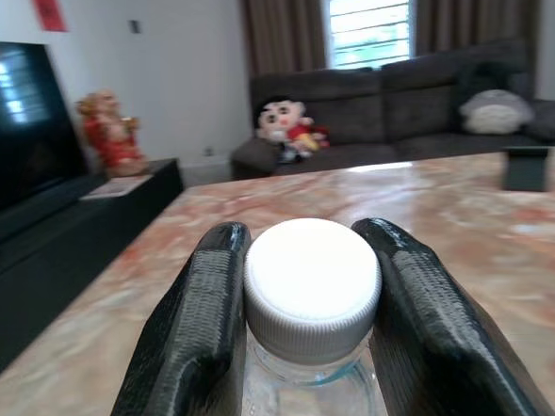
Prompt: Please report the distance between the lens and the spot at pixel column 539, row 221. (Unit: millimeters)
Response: 526 millimeters.

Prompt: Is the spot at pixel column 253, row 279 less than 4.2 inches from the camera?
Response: Yes.

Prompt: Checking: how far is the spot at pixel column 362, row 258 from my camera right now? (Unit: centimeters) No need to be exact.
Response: 8 centimeters.

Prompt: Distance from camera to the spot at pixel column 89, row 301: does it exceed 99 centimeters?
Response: No.

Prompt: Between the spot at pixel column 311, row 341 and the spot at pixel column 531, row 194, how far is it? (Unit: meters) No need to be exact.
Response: 0.67 meters.

